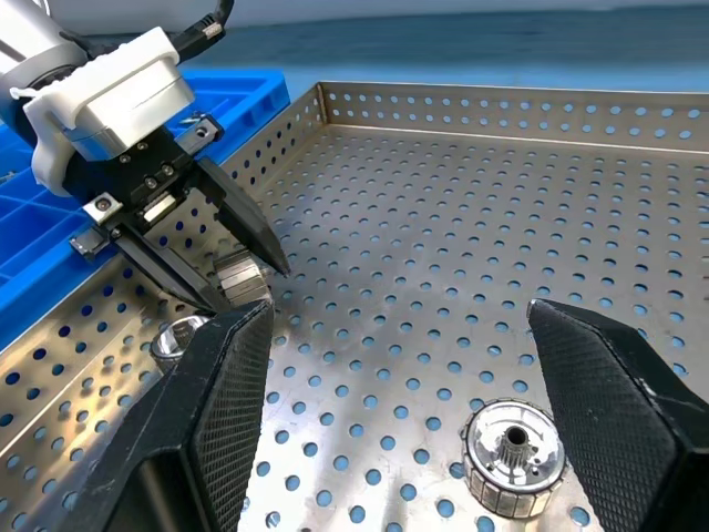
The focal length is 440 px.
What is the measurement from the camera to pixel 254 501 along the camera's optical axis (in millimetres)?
180

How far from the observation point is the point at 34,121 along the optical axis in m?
0.163

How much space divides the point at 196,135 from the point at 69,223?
138mm

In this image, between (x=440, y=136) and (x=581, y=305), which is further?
(x=440, y=136)

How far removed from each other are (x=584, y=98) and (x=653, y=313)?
0.582 feet

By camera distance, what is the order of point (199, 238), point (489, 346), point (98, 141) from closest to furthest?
1. point (98, 141)
2. point (489, 346)
3. point (199, 238)

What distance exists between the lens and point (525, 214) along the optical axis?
274 mm

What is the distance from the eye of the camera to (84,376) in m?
0.237

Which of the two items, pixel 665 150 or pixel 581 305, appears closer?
pixel 581 305

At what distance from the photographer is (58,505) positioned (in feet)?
0.626

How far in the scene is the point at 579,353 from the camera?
0.266 ft

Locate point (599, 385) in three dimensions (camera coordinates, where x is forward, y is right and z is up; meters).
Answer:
(0.074, 0.043, -0.020)

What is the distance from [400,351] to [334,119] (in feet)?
0.853

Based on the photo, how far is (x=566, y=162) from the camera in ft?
1.009

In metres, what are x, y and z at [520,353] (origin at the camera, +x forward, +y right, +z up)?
(0.208, 0.082, -0.041)

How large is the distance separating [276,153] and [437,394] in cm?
23.8

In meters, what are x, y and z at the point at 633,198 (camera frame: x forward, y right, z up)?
(0.269, 0.177, 0.043)

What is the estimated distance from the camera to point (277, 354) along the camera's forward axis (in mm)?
230

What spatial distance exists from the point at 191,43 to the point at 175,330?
0.141 metres

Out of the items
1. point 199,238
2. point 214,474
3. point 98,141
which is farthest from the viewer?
point 199,238

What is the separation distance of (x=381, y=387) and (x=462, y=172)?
0.600 feet

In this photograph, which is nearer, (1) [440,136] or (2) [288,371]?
(2) [288,371]

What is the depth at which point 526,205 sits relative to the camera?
280 mm
